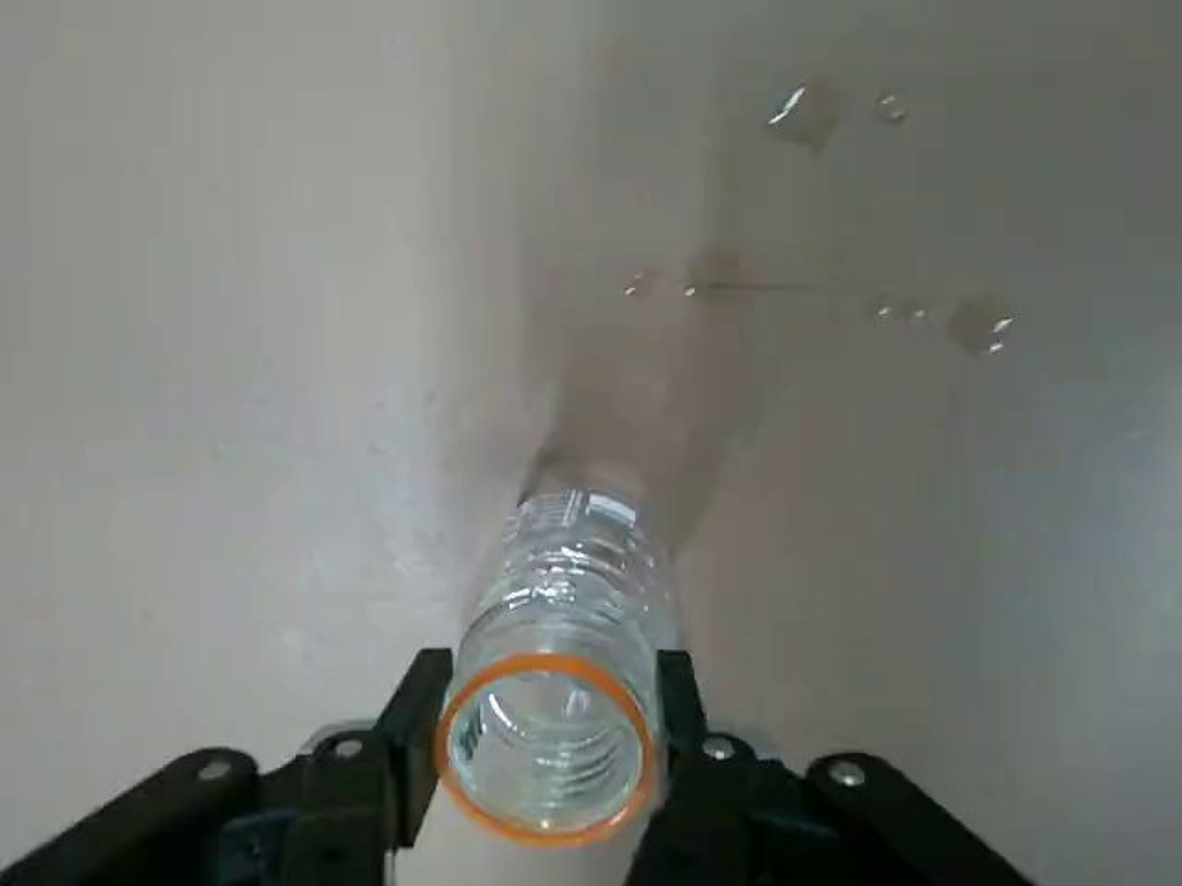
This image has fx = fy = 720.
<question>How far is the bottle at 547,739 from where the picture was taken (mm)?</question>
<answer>143</answer>
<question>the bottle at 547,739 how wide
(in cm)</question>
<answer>4.0</answer>
